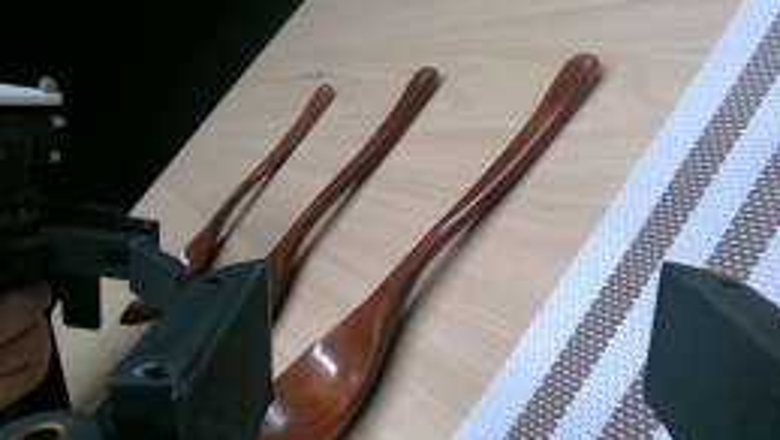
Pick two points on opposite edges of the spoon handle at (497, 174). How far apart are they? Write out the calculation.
Actual size ≈ 11.0 cm
Opposite edges: (389, 304), (594, 59)
Size in the image = √((594 - 389)² + (304 - 59)²) = 319 px
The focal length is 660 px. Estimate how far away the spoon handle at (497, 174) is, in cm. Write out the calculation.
Distance from the camera = focal length · actual size / size in the image = 660 · 11.0 / 319 = 22.8 cm
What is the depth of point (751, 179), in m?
0.16
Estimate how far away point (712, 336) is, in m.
0.07
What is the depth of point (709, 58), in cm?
19.7
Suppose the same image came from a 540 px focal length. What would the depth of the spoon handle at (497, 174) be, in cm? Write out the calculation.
Distance from the camera = focal length · actual size / size in the image = 540 · 11.0 / 319 = 18.6 cm
